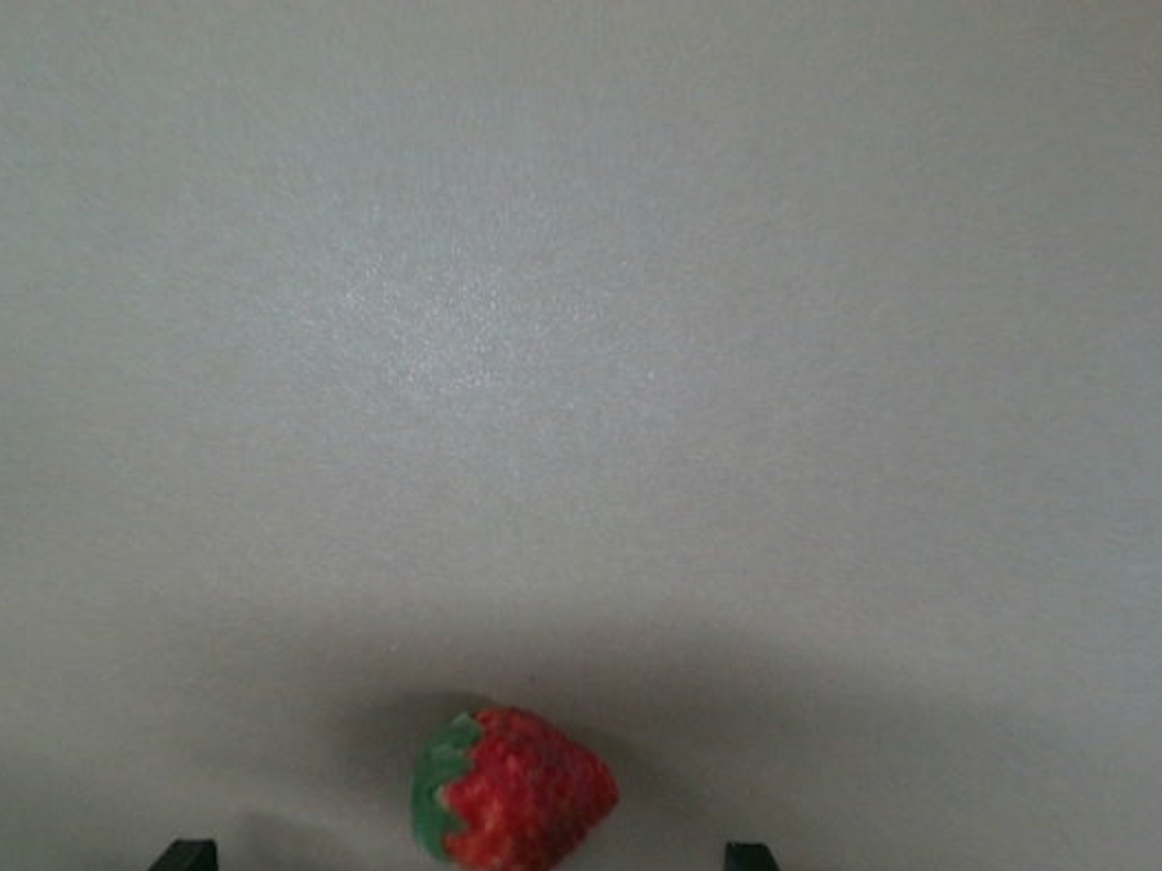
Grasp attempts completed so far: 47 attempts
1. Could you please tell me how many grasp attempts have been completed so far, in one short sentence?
So far, 47 grasp attempts have been completed.
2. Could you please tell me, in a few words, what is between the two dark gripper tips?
A strawberry
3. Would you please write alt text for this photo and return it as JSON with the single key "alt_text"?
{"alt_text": "A red strawberry with a green leafy top on a plain grey surface, with two dark gripper tips at the bottom edge."}
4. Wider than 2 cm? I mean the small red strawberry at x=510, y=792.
Yes.
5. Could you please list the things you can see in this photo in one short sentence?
A red strawberry with a green top, a plain grey surface, and two dark gripper tips at the bottom edge are in view.
